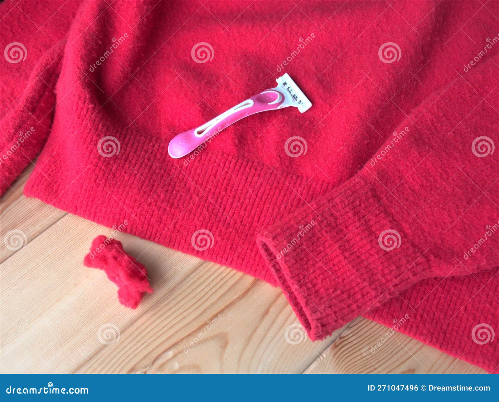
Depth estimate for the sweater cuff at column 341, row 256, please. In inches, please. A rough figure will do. Approximately 20 in
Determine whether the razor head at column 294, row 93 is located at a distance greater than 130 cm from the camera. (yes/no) No
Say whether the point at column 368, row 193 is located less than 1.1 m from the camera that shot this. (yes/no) Yes
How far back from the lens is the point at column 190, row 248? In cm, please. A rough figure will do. Approximately 54 cm
